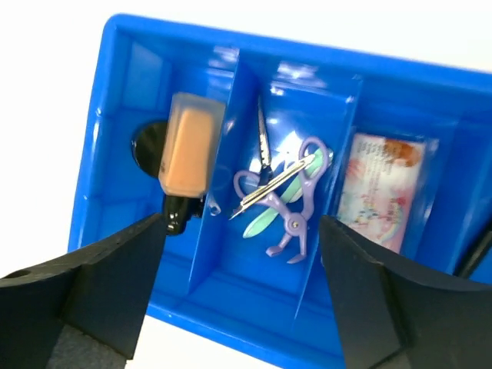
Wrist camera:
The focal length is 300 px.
left or right of the jaws: the blue tray @ x=260, y=305
a. right
b. left
a. right
Straight-line distance, gripper fingertips to the pinkish packet @ x=383, y=168?
a. 13.4 cm
b. 7.2 cm
a. 13.4 cm
